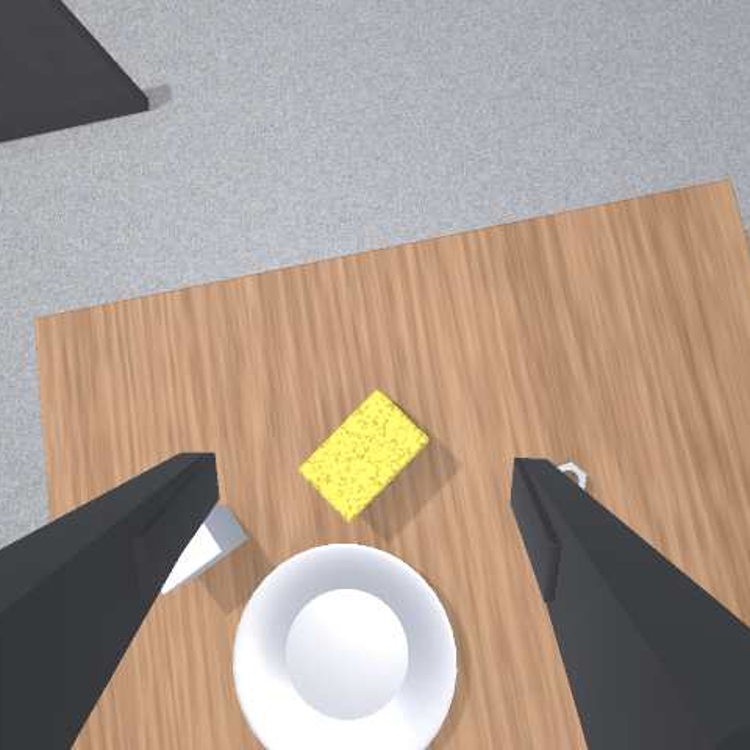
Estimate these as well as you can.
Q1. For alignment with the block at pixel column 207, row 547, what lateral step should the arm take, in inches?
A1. Maybe 5.4 in left.

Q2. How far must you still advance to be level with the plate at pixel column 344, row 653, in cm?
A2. 20.4 cm ahead.

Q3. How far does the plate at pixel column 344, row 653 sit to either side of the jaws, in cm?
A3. Just about 4.2 cm left.

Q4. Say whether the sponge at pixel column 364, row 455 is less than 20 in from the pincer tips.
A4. yes

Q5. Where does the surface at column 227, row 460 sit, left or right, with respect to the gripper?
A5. Left, as far as I can tell.

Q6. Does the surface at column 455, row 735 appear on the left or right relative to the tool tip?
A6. Right for the surface at column 455, row 735.

